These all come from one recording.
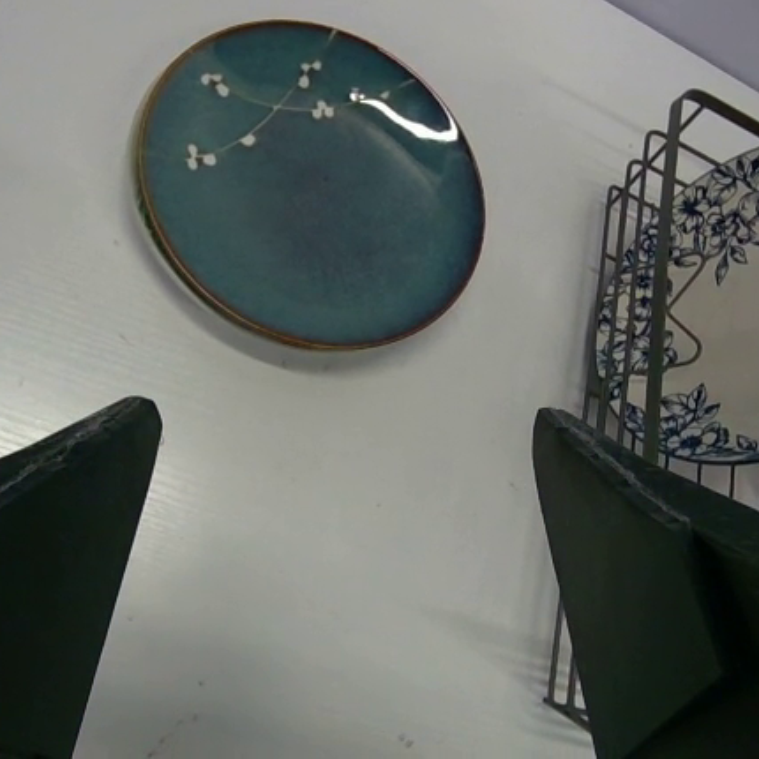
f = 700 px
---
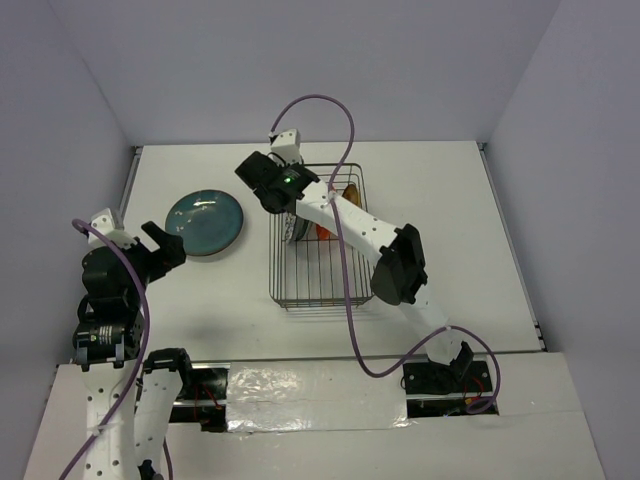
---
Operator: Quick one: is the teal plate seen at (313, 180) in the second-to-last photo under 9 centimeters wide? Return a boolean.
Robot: false
